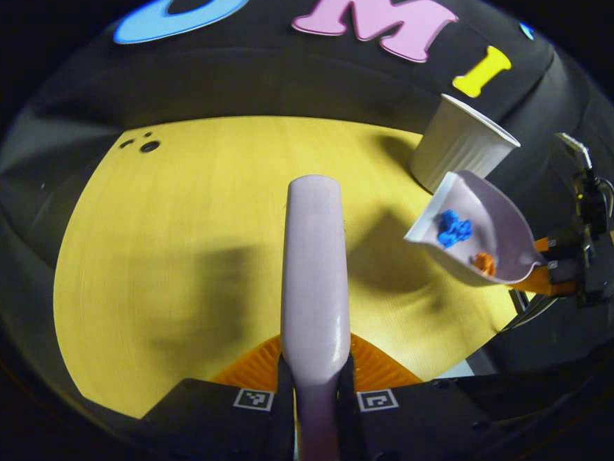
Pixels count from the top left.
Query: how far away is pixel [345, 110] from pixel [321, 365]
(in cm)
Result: The actual distance between pixel [321, 365] and pixel [345, 110] is close to 60.2cm.
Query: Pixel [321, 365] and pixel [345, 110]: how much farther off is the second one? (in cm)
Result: How much farther pixel [345, 110] is than pixel [321, 365] from the camera: 40.7cm.
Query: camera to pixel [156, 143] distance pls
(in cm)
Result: The distance from the camera to pixel [156, 143] is 37.6cm.
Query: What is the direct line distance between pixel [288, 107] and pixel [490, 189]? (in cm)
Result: The actual distance between pixel [288, 107] and pixel [490, 189] is close to 47.7cm.
